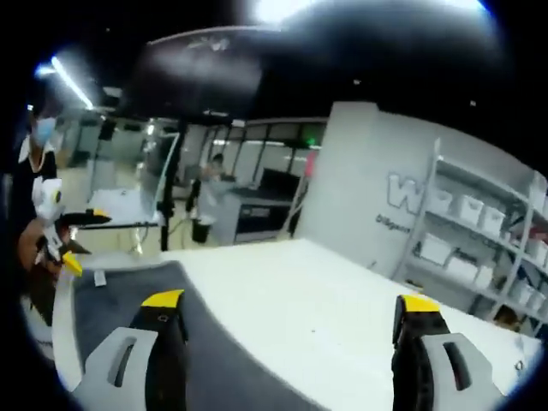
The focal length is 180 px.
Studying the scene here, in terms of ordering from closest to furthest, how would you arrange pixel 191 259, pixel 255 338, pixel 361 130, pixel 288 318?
pixel 255 338 < pixel 288 318 < pixel 191 259 < pixel 361 130

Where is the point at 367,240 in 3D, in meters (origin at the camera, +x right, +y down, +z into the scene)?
(1.272, 0.417, 2.578)

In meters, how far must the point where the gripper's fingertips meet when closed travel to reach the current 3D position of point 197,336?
0.293

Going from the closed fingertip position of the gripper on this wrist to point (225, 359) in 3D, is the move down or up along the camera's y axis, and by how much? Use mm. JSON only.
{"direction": "down", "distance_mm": 207}

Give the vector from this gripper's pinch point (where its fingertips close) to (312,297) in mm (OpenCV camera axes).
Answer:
(72, 207, 390)

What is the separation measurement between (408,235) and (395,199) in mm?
594

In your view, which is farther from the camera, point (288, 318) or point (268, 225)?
point (268, 225)

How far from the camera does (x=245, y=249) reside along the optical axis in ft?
2.408

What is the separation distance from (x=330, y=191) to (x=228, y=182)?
1.653 meters

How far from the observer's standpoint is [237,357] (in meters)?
0.247

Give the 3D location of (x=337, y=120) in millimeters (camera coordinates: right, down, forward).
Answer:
(957, -1691, 2903)

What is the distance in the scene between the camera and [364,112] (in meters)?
2.615

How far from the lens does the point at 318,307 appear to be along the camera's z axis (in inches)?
18.59

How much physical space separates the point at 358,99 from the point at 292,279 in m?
3.328

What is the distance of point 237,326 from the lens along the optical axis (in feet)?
1.080

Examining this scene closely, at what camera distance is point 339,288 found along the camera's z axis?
1.986ft

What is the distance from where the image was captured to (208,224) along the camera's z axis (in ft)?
7.776

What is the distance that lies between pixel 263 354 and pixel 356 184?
2.826m

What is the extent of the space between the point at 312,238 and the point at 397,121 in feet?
8.301

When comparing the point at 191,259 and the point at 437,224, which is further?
the point at 437,224

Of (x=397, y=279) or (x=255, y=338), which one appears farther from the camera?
(x=397, y=279)

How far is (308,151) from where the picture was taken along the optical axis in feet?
12.493

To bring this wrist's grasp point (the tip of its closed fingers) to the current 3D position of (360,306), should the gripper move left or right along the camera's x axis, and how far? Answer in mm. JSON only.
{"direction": "right", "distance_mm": 239}

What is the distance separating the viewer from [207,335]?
276mm

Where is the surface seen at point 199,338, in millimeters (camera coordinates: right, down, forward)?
(-166, 243, 259)

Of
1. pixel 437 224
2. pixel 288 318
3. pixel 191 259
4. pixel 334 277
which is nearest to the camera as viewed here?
pixel 288 318

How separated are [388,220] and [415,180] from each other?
77.2cm
